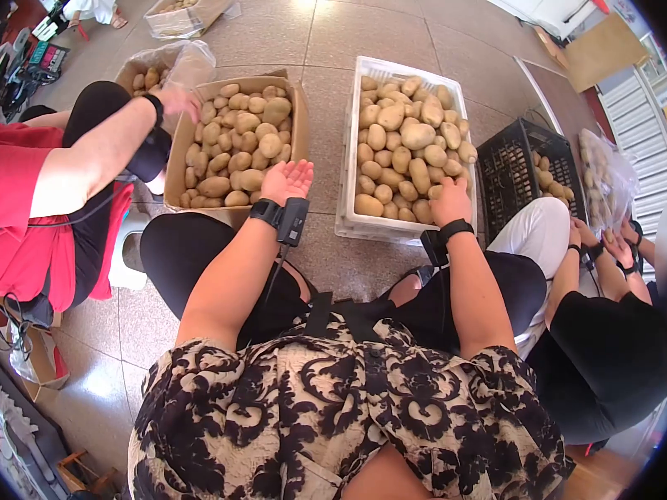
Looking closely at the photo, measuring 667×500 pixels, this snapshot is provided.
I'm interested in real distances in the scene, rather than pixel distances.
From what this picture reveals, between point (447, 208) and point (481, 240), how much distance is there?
1.877ft

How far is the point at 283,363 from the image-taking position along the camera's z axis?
0.225 m

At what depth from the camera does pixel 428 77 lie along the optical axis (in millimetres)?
571

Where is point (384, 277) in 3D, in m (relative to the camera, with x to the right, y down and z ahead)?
(0.157, 0.086, 0.789)

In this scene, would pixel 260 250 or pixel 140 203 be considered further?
pixel 140 203

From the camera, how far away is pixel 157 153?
530 millimetres

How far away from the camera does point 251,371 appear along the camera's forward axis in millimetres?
224

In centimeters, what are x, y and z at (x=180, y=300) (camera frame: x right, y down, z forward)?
(-26.2, 9.0, 38.0)

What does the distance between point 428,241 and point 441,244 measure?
0.105 ft

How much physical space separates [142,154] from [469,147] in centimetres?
82.4

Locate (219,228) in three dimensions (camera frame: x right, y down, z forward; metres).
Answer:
(-0.193, -0.036, 0.406)

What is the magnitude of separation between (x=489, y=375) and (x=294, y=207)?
0.349 metres

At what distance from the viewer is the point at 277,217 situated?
38.1 cm

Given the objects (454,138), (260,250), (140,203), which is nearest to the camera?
(260,250)

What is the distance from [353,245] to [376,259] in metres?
0.085

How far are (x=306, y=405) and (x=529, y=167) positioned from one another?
82.5 centimetres

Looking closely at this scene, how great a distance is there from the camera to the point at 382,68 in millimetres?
576

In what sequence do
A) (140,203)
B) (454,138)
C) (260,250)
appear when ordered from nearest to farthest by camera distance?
(260,250) → (454,138) → (140,203)

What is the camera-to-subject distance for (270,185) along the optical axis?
1.334 feet

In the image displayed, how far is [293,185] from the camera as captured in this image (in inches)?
19.02

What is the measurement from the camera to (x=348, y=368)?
227mm

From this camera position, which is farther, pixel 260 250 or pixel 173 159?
pixel 173 159

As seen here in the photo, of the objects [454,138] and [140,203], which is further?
[140,203]
